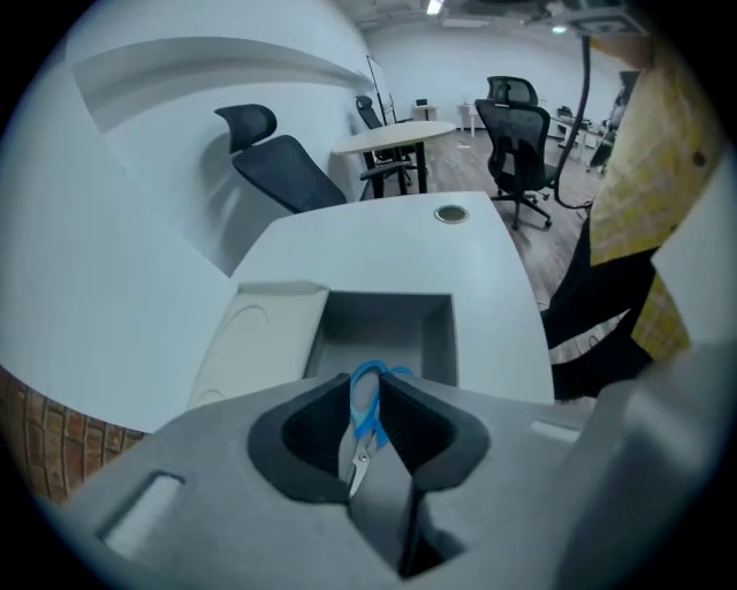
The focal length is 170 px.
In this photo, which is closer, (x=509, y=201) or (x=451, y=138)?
(x=509, y=201)

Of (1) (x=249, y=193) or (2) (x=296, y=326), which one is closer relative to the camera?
(2) (x=296, y=326)

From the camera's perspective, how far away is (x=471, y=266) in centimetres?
22.3

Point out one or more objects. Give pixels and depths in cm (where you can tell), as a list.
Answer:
- scissors [361,444]
- white table [380,248]: 28.9 cm
- open box [439,335]

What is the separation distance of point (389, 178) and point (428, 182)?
567 millimetres

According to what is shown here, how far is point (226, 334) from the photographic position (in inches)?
6.63

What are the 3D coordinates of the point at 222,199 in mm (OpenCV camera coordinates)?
(-539, -342, 483)

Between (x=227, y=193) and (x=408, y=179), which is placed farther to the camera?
(x=408, y=179)

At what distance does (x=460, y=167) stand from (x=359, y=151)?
1.790 metres

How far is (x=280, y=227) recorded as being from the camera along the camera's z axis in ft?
1.487

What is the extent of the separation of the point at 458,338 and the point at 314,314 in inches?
6.14

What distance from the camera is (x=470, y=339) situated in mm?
174

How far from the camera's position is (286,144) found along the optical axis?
586 mm

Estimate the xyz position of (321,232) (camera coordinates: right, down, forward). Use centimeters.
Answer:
(-10.5, -13.5, 36.8)

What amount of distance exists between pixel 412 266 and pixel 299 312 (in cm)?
16.8

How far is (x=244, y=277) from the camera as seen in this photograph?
367 mm

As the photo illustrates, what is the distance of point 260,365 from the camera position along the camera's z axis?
0.141 m

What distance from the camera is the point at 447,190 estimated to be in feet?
5.205
